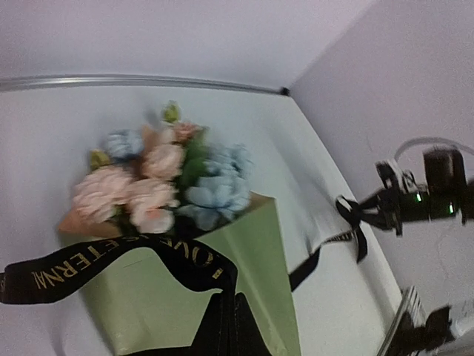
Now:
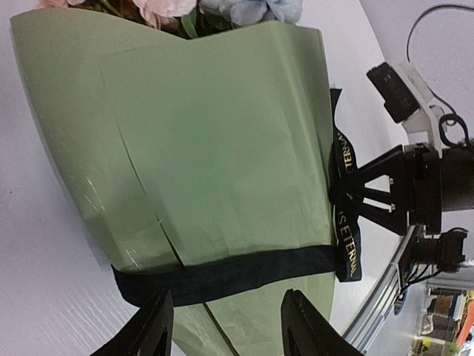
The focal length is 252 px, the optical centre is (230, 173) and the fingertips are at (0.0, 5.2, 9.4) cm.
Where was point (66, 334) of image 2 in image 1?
out of view
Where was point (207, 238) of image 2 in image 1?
out of view
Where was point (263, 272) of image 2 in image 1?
out of view
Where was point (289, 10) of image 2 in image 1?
[237, 208]
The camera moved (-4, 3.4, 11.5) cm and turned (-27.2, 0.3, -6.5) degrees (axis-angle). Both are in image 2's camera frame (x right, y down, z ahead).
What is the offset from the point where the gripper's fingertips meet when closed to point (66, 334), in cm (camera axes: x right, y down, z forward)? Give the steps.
In image 1: out of view, so can't triangulate
Depth by eye ≈ 12.5 cm
Right of the camera ≈ -11.4 cm
Down from the camera ≈ 11.2 cm
From the fingertips = (right, down, depth) − fingertips = (-11.4, 11.2, 12.5) − (0.0, 5.2, 9.4) = (-11.4, 6.0, 3.1) cm
Between the fingers? no
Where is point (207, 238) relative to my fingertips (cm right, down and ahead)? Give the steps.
In image 1: out of view, so can't triangulate
Depth by eye ≈ 15.3 cm
Right of the camera = (x − centre x) × depth ÷ focal length = (207 − 230) × 15.3 ÷ 252 = -1.4 cm
Down from the camera = (y − centre y) × depth ÷ focal length = (238 − 173) × 15.3 ÷ 252 = 3.9 cm
From the fingertips = (right, down, depth) − fingertips = (-1.4, 3.9, 15.3) − (0.0, 5.2, 9.4) = (-1.4, -1.3, 5.9) cm
Between the fingers? no
